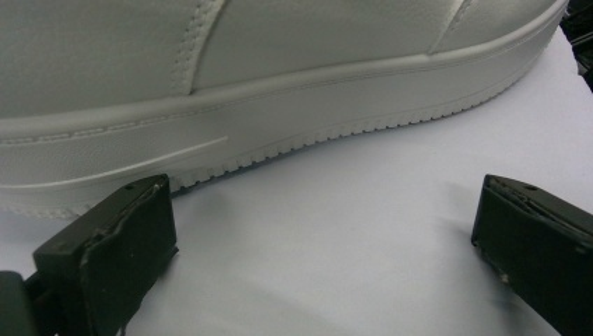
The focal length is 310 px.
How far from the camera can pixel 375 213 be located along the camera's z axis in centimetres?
10.4

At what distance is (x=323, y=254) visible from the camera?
9.6 centimetres

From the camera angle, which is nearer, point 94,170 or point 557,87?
point 94,170

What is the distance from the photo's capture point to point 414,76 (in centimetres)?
10.4

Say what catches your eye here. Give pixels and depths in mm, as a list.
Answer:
- white sneaker (245, 84): 82 mm

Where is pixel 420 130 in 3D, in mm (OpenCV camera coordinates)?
(52, -15, 127)

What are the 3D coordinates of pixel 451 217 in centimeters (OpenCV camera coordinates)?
(5.3, 1.7, 10.4)

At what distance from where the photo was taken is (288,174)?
0.11 metres

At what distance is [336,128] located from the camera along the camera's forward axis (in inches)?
4.28

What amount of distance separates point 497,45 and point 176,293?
135 millimetres

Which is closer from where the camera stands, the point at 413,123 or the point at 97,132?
the point at 97,132

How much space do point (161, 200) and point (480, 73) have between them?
4.74 inches

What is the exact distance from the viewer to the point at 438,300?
88 mm

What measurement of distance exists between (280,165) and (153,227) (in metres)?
0.06

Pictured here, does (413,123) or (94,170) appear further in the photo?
(413,123)

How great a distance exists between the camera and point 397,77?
0.10 meters

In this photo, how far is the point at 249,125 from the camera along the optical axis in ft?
0.30

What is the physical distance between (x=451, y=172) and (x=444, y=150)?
1.1 centimetres
